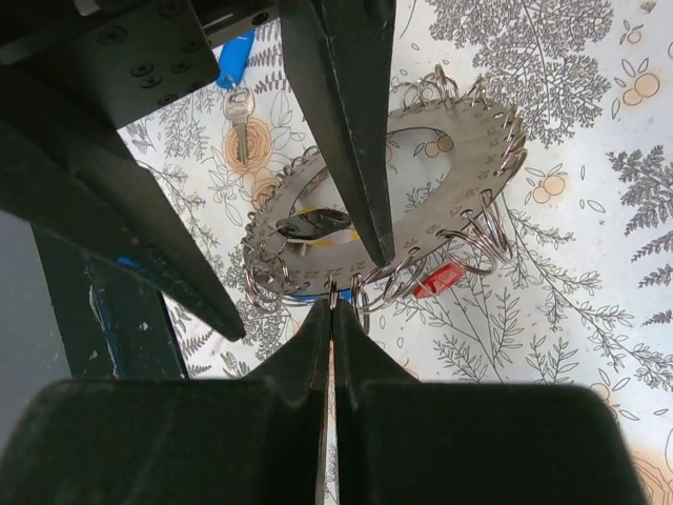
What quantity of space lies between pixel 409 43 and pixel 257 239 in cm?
14.7

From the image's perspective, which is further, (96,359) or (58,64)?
(96,359)

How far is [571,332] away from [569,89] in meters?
0.123

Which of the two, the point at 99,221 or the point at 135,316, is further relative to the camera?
the point at 135,316

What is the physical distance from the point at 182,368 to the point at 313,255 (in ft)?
0.627

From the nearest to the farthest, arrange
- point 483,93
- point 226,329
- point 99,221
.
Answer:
point 99,221, point 226,329, point 483,93

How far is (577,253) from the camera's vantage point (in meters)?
0.205

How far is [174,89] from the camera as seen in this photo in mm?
127

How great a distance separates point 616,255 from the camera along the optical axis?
0.198 m

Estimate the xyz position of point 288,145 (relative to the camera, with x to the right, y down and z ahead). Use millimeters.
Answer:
(-32, -73, 272)

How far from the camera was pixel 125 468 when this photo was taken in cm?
2.9

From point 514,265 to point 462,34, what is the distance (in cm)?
13.2

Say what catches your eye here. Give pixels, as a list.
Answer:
- keyring (473,158)
- red key (441,280)

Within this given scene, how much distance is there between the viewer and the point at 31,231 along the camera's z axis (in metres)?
0.383

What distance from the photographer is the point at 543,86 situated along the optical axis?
212mm

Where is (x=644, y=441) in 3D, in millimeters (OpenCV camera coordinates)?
(145, 87, 193)

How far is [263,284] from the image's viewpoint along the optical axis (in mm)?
175

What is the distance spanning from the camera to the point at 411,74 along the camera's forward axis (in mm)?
240
